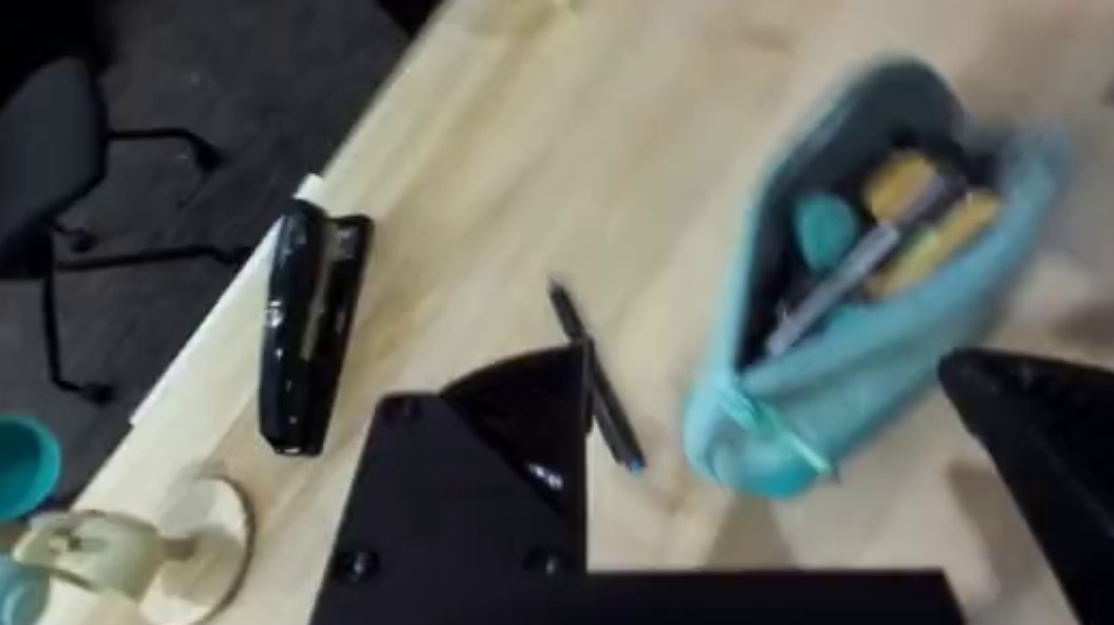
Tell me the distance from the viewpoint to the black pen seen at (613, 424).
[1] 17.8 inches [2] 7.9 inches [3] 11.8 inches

1

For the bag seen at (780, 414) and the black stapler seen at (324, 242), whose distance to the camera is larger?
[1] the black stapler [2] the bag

1

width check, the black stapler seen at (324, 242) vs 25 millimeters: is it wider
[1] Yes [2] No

1

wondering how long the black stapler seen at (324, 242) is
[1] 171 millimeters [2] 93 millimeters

1

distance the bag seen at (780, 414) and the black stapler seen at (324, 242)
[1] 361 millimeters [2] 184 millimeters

1

